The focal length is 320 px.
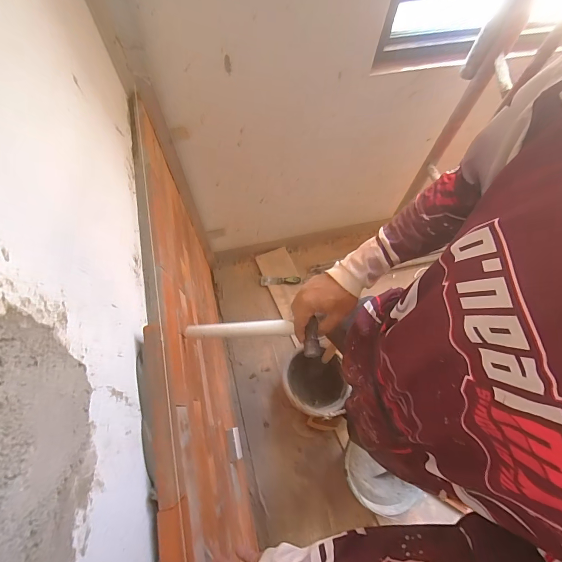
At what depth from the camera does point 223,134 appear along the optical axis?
0.891 metres

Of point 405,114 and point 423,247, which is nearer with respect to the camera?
point 423,247

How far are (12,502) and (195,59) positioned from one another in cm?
80.4

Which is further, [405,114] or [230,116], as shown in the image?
[405,114]

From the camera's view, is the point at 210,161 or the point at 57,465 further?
the point at 210,161

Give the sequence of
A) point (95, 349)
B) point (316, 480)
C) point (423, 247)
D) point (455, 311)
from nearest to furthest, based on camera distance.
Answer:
1. point (455, 311)
2. point (95, 349)
3. point (423, 247)
4. point (316, 480)

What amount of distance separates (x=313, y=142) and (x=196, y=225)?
523 millimetres

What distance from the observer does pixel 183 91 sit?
2.428 ft

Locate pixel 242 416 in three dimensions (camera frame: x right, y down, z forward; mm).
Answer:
(-150, 533, 1258)

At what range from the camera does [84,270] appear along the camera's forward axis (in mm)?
355

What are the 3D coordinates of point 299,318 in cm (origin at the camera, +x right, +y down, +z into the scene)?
(2.9, 5.9, 50.1)

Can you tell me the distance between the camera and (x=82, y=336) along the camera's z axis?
319 millimetres

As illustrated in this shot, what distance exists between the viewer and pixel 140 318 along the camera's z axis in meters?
0.506

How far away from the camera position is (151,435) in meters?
0.415

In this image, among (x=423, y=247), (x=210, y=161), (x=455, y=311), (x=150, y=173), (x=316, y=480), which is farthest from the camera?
(x=316, y=480)

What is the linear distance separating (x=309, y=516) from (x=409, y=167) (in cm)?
140.0

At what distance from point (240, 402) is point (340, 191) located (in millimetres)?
937

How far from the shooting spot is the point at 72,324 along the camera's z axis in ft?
1.009

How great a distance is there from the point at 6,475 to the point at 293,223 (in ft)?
4.231

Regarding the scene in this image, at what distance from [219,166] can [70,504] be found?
91.7 centimetres

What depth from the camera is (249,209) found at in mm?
1238

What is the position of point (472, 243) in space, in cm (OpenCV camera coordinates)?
(15.8, -3.1, 26.4)

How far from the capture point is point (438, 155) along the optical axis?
1033 millimetres
